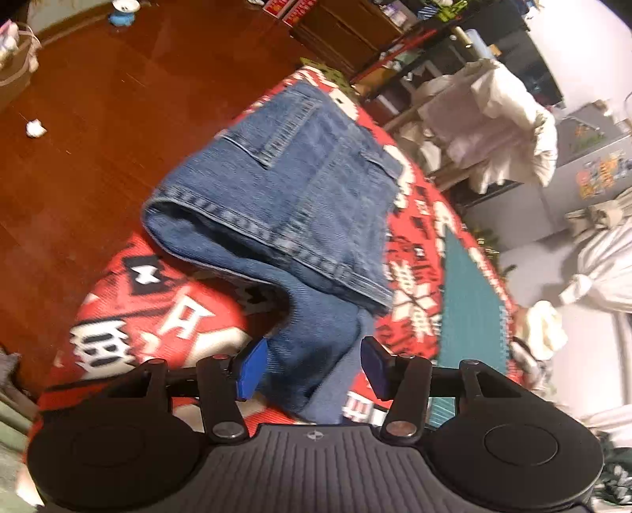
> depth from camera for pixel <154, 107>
70.8 centimetres
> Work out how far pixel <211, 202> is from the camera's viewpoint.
16.6 centimetres
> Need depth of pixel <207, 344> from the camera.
17.5 centimetres
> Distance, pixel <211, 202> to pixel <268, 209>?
4.1 centimetres
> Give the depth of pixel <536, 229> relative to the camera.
161.6 centimetres
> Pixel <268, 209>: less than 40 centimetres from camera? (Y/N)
Y
